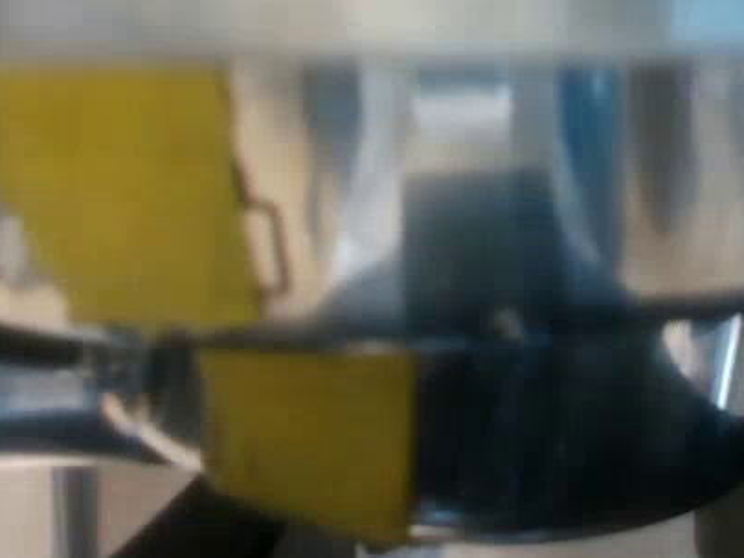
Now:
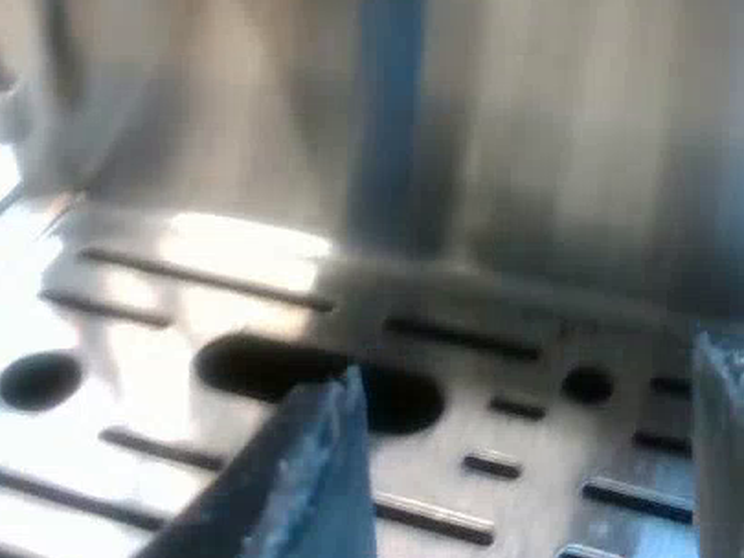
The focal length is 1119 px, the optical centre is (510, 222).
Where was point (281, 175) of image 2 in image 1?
out of view
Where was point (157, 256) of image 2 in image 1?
out of view
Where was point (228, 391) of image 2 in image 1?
out of view
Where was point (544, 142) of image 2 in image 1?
out of view
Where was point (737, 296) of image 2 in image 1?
out of view
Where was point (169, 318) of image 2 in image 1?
out of view
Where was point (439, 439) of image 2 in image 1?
out of view
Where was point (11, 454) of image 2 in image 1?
out of view
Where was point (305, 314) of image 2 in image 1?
out of view
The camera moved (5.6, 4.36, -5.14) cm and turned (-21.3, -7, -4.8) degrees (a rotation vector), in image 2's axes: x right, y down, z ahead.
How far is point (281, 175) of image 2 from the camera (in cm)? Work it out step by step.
Same point in image 1: out of view, so can't triangulate
Depth by eye ≈ 26.7 cm
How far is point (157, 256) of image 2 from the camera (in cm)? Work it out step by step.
Same point in image 1: out of view, so can't triangulate
Depth by eye ≈ 26.9 cm
